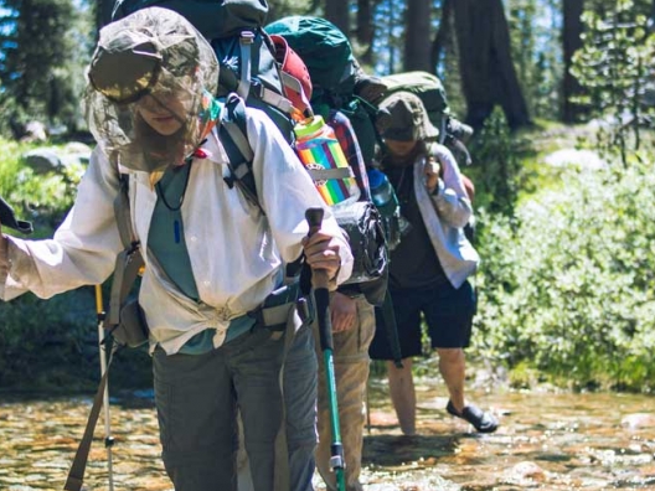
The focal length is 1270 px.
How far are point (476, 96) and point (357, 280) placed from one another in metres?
15.9

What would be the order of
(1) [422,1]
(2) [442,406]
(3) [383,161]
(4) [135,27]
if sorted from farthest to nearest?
(1) [422,1]
(2) [442,406]
(3) [383,161]
(4) [135,27]

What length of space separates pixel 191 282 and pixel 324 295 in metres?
0.43

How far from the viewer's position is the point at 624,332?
10.9 m

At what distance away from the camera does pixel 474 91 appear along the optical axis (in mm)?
20241

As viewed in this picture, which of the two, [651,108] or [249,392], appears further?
[651,108]

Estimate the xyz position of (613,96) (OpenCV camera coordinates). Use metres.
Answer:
(3.36, -1.75, 14.89)

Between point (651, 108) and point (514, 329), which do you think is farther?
point (651, 108)

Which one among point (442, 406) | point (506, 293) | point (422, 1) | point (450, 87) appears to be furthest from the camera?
point (450, 87)

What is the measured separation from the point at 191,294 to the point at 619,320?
754cm

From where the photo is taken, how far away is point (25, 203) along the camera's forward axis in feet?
45.4

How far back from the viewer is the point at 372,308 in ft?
20.3

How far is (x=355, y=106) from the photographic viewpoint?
6.12 m

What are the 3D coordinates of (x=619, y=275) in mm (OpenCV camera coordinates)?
(2561, 266, 11115)

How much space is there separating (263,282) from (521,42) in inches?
1817

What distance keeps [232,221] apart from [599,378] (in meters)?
7.50

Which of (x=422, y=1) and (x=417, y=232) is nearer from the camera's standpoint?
(x=417, y=232)

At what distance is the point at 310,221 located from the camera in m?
3.94

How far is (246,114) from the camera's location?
160 inches

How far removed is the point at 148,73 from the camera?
3.78 metres

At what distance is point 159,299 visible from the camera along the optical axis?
4.06 m

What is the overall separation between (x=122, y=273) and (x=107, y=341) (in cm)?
44

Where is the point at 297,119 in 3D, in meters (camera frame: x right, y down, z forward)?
(-0.12, -0.48, 4.83)
